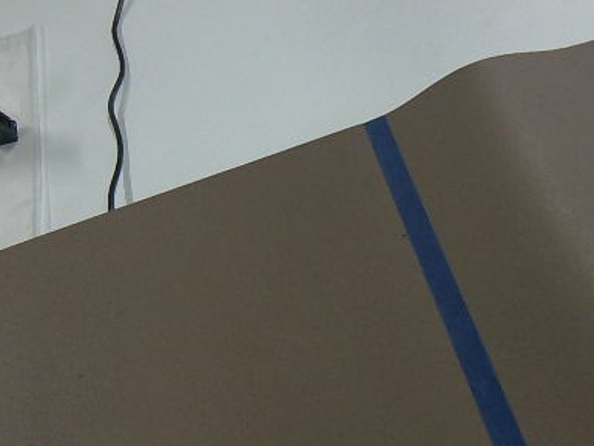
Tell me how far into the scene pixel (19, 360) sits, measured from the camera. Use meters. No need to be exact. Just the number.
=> 0.30
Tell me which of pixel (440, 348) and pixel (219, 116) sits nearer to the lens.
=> pixel (440, 348)
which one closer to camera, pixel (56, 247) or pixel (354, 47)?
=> pixel (56, 247)
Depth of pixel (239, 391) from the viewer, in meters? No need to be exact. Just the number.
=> 0.26
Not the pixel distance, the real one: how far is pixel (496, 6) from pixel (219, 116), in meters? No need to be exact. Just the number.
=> 0.20
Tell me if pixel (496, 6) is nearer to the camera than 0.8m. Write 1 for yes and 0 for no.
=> 1
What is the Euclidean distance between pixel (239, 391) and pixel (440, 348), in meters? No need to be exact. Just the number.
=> 0.07
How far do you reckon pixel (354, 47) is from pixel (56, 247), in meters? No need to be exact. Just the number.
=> 0.26
